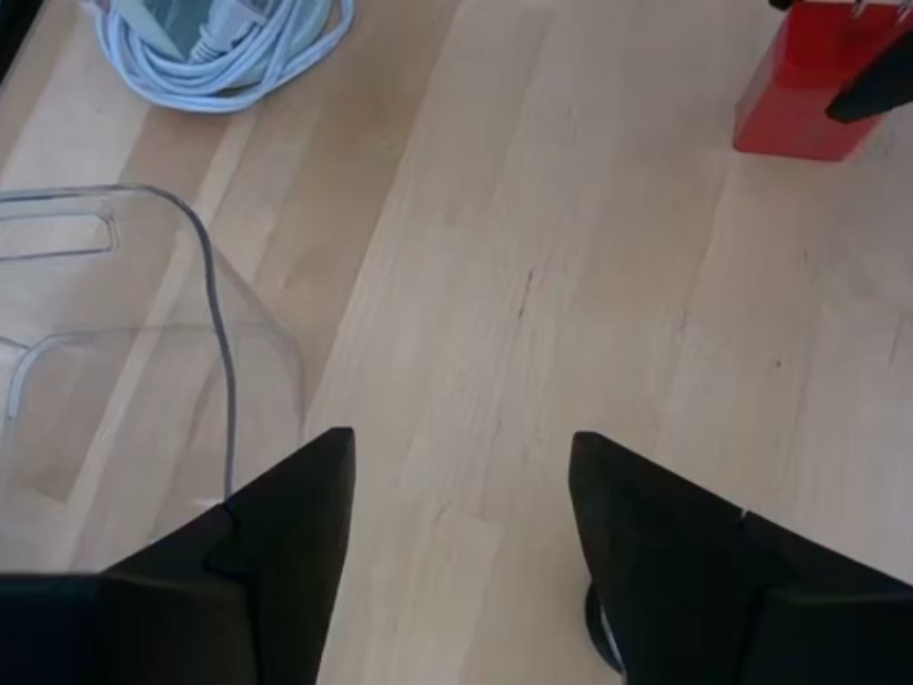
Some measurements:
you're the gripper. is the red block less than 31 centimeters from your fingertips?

Yep

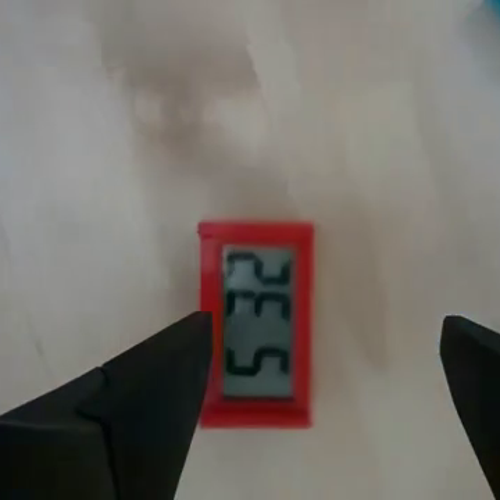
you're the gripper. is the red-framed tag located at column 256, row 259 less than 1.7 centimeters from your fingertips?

Nope

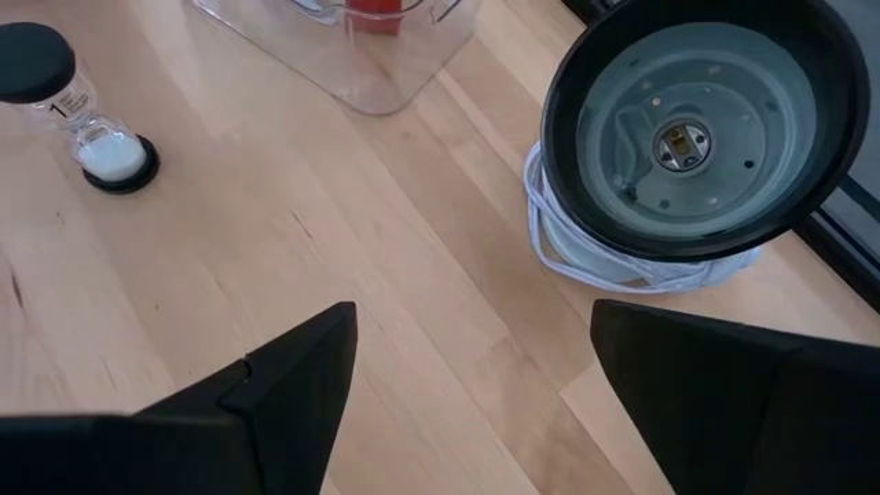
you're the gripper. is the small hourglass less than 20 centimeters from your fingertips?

Nope

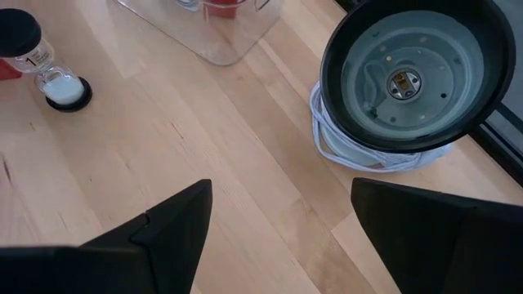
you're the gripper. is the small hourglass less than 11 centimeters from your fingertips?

Nope

